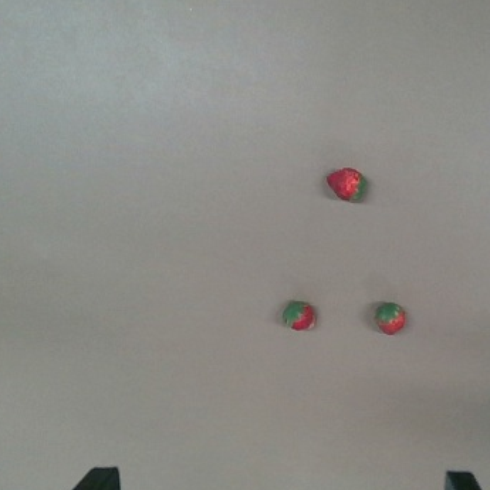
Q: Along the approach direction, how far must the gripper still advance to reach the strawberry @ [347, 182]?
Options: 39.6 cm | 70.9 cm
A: 39.6 cm
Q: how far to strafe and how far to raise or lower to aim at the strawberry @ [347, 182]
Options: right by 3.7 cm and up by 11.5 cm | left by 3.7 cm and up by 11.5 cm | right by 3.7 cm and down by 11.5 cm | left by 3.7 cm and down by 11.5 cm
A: right by 3.7 cm and up by 11.5 cm
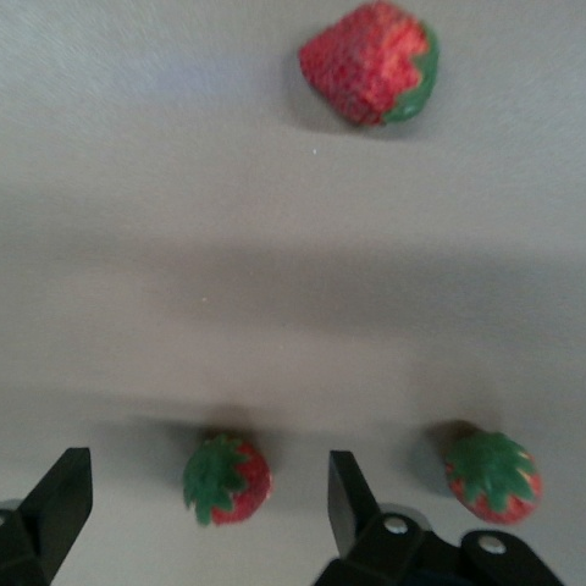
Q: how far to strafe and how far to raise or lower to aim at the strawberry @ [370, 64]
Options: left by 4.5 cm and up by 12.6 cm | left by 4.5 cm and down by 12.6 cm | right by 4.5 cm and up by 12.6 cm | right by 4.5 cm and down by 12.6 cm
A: right by 4.5 cm and up by 12.6 cm
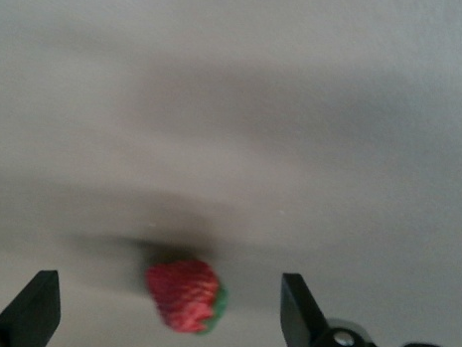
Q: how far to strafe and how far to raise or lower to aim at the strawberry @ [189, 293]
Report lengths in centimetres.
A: Right by 0.6 cm and down by 0.8 cm.
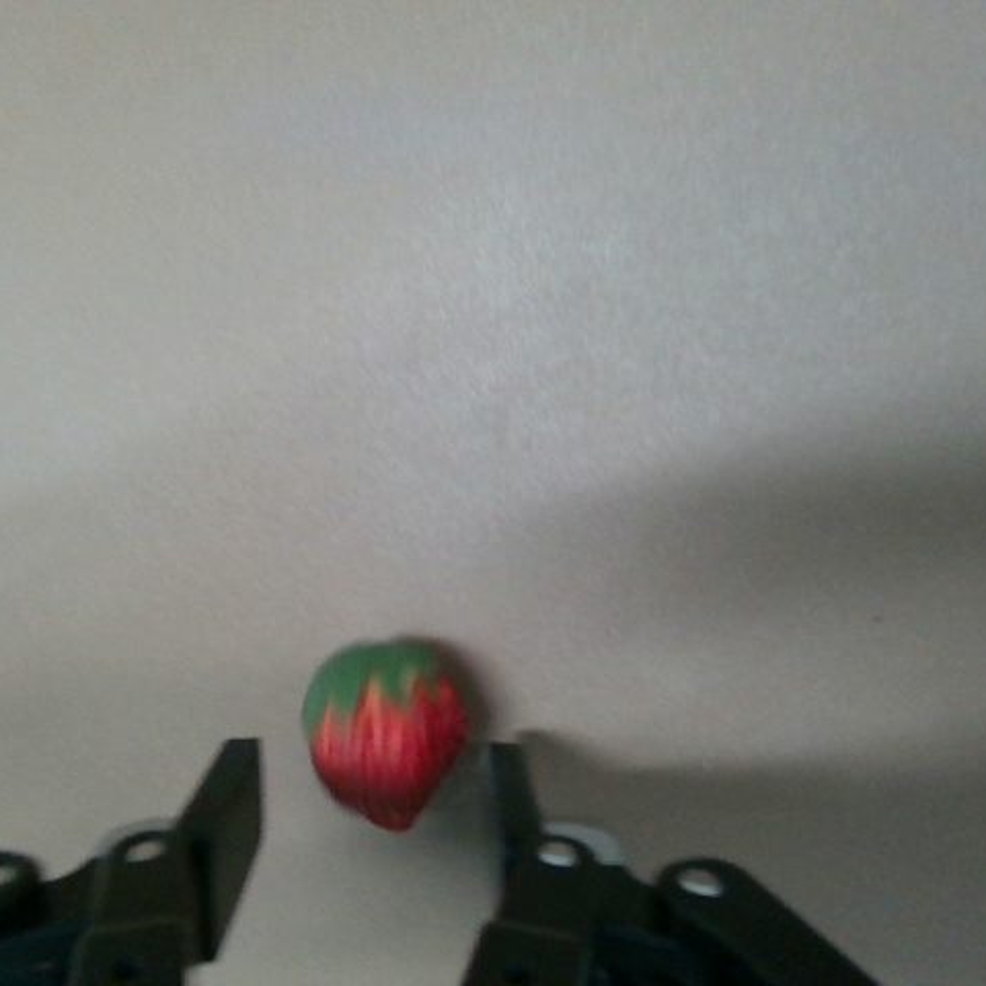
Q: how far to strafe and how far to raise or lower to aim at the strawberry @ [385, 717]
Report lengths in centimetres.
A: Right by 0.3 cm and up by 2.0 cm.
